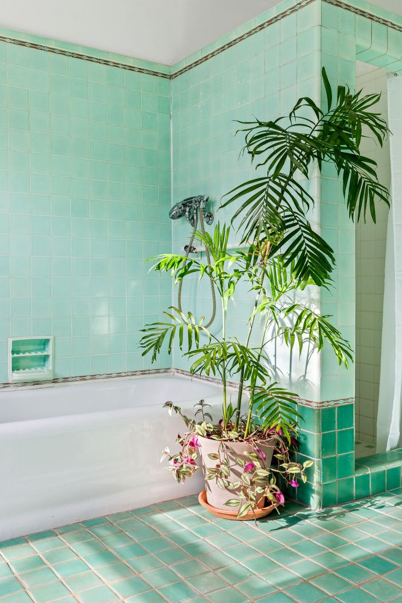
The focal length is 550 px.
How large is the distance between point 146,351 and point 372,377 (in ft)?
5.71

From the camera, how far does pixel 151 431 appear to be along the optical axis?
254 centimetres

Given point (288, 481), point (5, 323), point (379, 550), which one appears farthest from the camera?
point (5, 323)

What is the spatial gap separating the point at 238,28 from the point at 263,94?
47cm

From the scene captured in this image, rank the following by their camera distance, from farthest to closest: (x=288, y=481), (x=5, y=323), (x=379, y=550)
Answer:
(x=5, y=323) → (x=288, y=481) → (x=379, y=550)

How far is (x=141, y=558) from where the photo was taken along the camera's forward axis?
2.04 m

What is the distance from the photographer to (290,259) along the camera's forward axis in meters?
2.29

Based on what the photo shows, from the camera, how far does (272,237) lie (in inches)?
91.0

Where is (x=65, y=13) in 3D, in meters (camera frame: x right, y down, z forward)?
(-0.70, -1.50, 2.89)

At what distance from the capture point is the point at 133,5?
2.88 meters

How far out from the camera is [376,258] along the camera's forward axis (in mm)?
3479

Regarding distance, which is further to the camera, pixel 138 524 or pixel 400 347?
pixel 400 347

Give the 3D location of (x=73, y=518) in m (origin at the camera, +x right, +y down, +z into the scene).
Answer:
(-0.54, 0.92, 2.34)

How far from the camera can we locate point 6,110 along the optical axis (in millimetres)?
2984

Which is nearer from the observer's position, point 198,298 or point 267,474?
point 267,474

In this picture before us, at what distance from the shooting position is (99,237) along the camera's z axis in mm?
3297

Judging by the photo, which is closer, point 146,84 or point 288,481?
point 288,481

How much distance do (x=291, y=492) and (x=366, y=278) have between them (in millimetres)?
1542

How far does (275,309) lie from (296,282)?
1.06ft

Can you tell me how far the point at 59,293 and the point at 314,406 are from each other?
157 cm

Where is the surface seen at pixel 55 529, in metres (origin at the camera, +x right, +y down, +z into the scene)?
(-0.60, 0.94, 2.29)

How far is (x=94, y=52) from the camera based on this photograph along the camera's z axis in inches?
127

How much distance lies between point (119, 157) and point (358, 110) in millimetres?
1548
